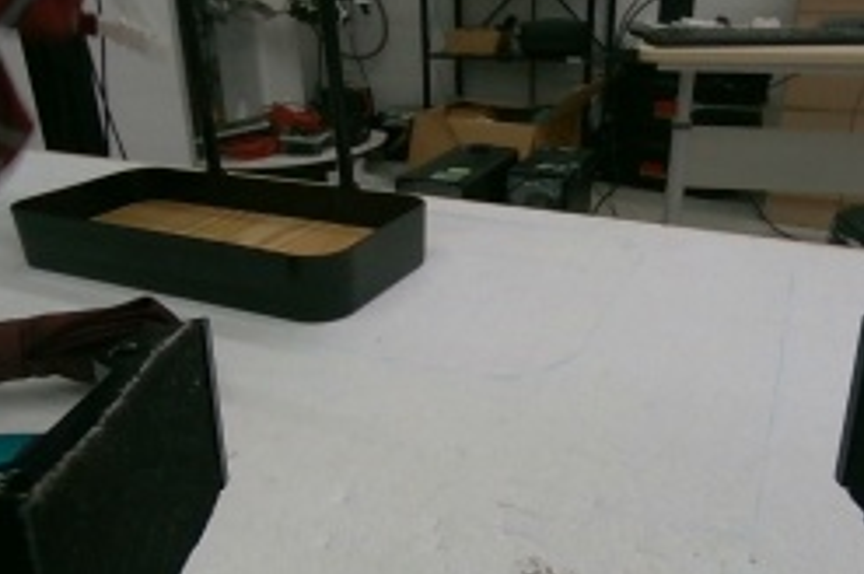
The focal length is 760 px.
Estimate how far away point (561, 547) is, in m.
0.197
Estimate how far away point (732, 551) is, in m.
0.194
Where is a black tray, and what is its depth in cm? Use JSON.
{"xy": [264, 281], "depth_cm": 32.0}
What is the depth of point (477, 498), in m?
0.215
